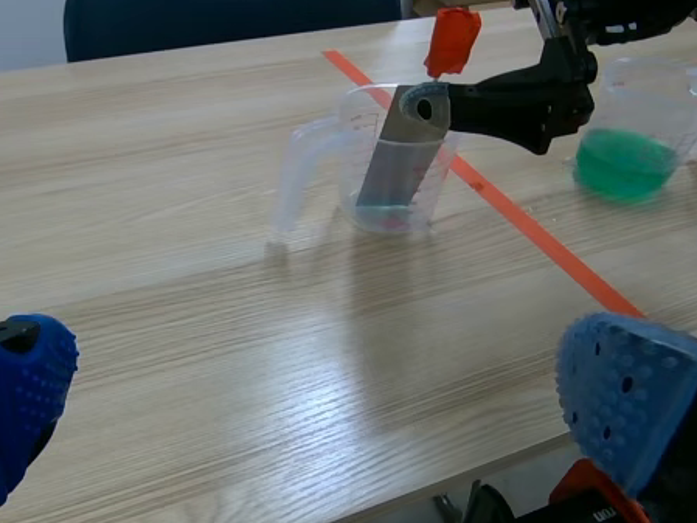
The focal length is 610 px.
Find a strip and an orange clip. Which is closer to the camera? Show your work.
Strip: at (610, 298), depth: about 42.1 cm
Orange clip: at (458, 25), depth: about 30.3 cm
Comparison: 30.3 < 42.1
Closer: orange clip
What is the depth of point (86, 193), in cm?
49.9
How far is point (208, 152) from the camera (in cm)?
54.7
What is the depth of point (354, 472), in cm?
32.2
